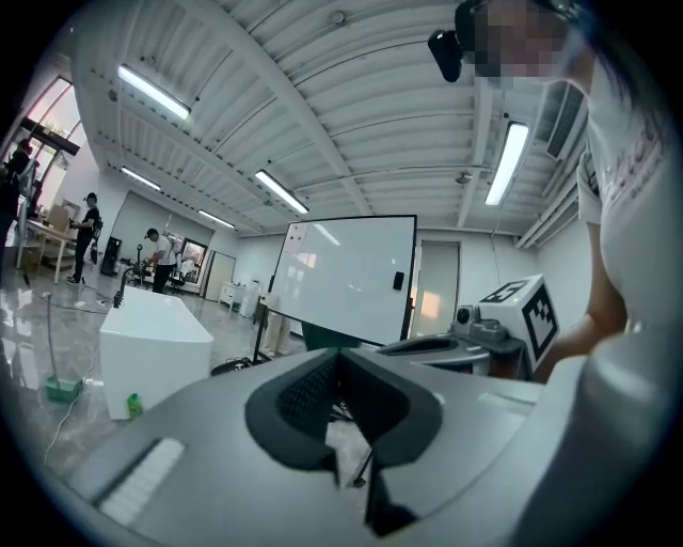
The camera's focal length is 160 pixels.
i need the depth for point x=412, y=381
0.06 m

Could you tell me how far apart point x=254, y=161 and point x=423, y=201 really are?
2.77 m

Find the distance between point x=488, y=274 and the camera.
2.23 m

